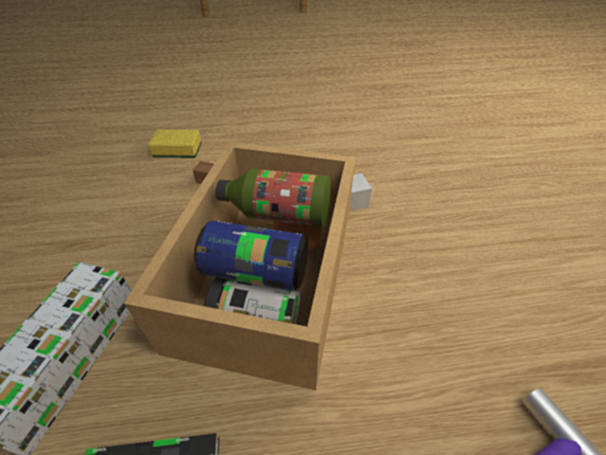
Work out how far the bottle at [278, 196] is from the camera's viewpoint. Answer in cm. 44.7cm
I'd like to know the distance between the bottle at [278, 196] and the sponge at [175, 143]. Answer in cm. 37.5cm
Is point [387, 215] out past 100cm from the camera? no
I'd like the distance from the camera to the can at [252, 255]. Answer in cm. 39.0cm
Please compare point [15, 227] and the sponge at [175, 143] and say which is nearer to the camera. point [15, 227]
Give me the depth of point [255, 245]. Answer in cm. 39.3cm
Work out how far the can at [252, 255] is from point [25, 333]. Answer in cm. 26.5cm
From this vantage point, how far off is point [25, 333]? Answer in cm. 39.4cm
